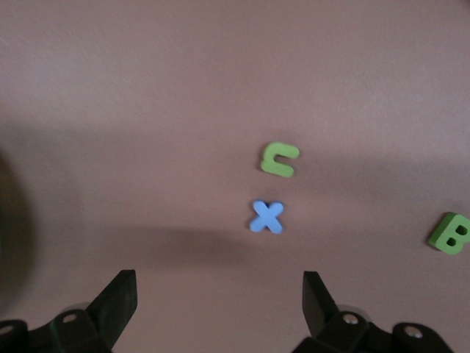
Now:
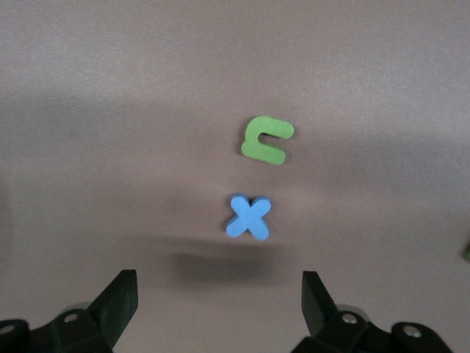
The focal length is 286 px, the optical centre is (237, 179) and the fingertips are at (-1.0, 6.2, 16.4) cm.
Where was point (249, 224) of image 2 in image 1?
[267, 221]
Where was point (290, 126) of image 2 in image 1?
[296, 149]
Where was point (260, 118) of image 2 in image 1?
[274, 143]
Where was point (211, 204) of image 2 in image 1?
[238, 207]
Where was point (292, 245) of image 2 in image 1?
[300, 238]
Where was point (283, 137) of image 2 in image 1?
[291, 157]
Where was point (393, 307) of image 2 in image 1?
[375, 285]
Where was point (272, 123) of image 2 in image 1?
[283, 147]
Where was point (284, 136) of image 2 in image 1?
[292, 156]
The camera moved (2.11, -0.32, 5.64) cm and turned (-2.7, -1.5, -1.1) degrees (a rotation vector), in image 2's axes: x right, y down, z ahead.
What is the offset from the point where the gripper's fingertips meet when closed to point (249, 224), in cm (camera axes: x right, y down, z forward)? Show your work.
In image 1: (267, 221)
Lens distortion: small
Without the rotation = (267, 221) rotated by (2.7, 1.5, 1.1) degrees = (274, 208)
Disparity in x = 274 − 249 = 25 px
Pixels from centre = 274 − 237 = 37 px
Depth = (focal length × move right − pixels from centre × move ahead) / disparity = (286 × 2.11 − 37 × 5.64) / 25 = (603.46 − 208.68) / 25 = 394.78 / 25 = 15.8 cm
Right of the camera = (x − centre x) × depth / focal length = (249 − 237) × 15.8 / 286 = 0.7 cm
Down from the camera = (y − centre y) × depth / focal length = (224 − 179) × 15.8 / 286 = 2.5 cm
From the fingertips = (right, down, depth) − fingertips = (0.7, 2.5, 15.8) − (-1.0, 6.2, 16.4) = (1.7, -3.7, -0.6) cm
Would the fingertips close on that exact spot? no
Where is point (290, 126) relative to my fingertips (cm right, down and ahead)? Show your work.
In image 1: (296, 149)
Lens distortion: small
Without the rotation = (296, 149) rotated by (2.7, 1.5, 1.1) degrees = (305, 136)
Disparity in x = 305 − 290 = 15 px
Pixels from centre = 305 − 237 = 68 px
Depth = (focal length × move right − pixels from centre × move ahead) / disparity = (286 × 2.11 − 68 × 5.64) / 15 = (603.46 − 383.52) / 15 = 219.94 / 15 = 14.7 cm
Right of the camera = (x − centre x) × depth / focal length = (290 − 237) × 14.7 / 286 = 2.7 cm
Down from the camera = (y − centre y) × depth / focal length = (126 − 179) × 14.7 / 286 = -2.7 cm
From the fingertips = (right, down, depth) − fingertips = (2.7, -2.7, 14.7) − (-1.0, 6.2, 16.4) = (3.7, -8.9, -1.7) cm
Would the fingertips close on that exact spot? no
